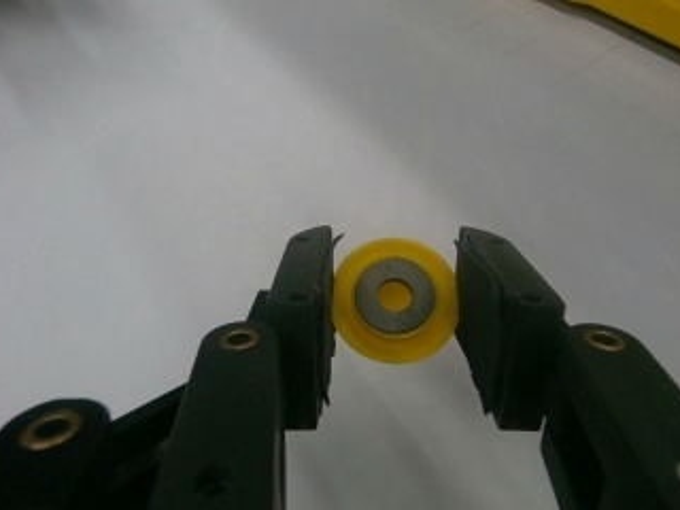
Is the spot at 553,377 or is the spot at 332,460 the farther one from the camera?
the spot at 332,460
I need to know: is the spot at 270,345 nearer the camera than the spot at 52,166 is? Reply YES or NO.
YES
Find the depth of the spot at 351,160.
The depth is 7.6 inches.
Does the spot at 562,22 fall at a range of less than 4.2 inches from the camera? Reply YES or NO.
NO
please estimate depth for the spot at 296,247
Approximately 3.9 inches.
